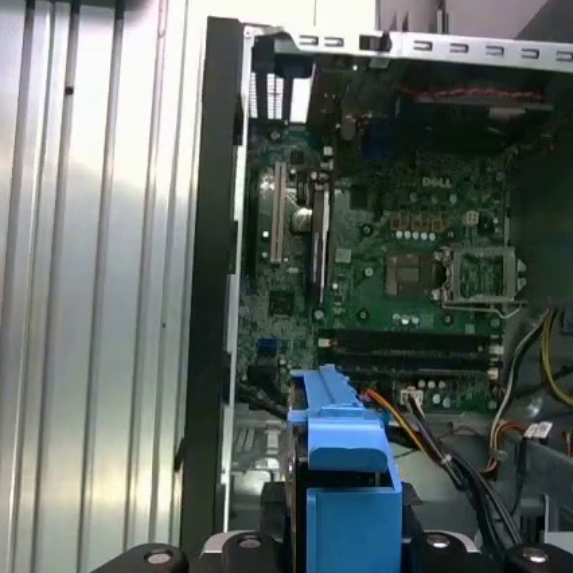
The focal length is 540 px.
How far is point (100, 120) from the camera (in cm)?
48.1
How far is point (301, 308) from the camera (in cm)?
46.3
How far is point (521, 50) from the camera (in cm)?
32.0
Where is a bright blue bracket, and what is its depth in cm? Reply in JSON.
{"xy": [351, 521], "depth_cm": 11.7}
